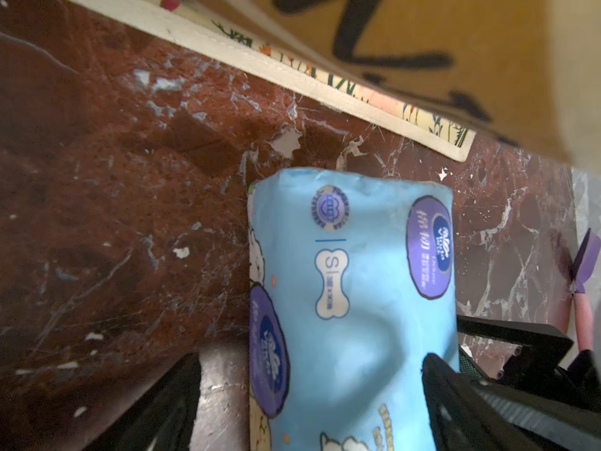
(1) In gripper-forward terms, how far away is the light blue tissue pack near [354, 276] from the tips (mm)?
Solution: 13
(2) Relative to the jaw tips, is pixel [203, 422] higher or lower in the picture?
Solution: lower
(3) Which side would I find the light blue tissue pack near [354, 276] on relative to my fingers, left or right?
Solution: right
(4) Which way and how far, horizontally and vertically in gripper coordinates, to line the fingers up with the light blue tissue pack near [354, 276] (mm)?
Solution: right 15, up 30
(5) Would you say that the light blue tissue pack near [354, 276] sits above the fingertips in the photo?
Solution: yes
